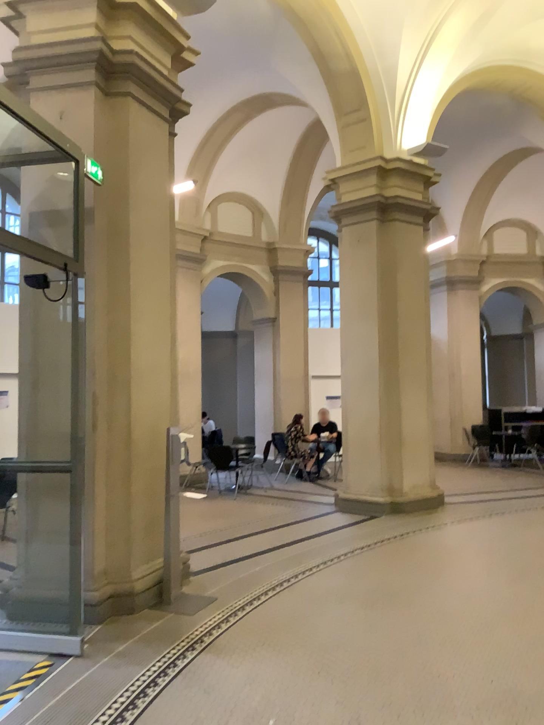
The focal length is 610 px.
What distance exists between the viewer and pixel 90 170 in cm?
446

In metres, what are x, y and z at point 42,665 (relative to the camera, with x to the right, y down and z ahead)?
(-1.37, 1.81, 3.59)

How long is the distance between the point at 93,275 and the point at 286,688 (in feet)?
10.1

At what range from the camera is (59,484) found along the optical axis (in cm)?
448

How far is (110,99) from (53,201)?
3.06 ft

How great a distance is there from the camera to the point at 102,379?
15.1 ft

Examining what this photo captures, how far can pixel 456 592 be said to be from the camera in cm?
467

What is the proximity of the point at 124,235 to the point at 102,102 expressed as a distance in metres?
1.00

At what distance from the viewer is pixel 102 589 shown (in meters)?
4.40

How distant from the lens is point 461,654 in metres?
3.65

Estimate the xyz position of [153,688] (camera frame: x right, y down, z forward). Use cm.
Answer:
(-65, 178, 329)

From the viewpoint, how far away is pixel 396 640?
3.84m

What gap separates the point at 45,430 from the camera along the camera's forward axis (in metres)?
4.50

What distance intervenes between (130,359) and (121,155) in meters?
1.63

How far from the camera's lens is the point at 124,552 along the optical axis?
461 centimetres

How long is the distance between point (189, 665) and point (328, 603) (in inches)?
51.3

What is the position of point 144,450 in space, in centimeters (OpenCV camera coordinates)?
(-102, 72, 481)
